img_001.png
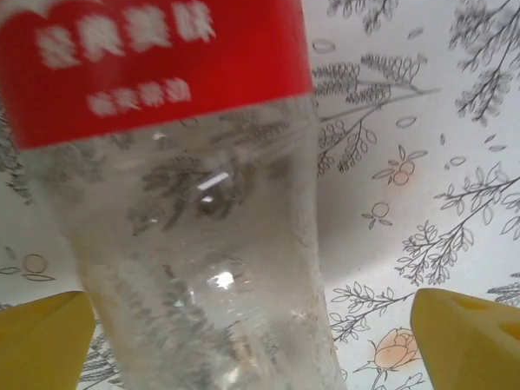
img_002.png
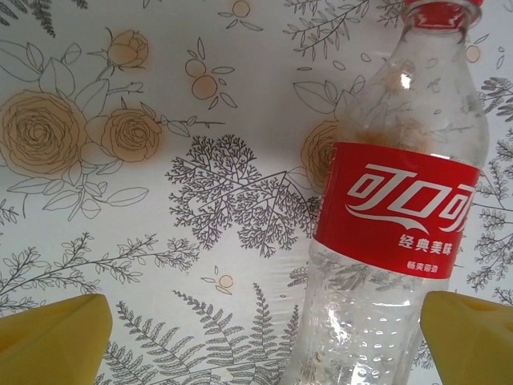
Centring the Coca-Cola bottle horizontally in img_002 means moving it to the left.
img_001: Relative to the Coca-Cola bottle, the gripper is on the right.
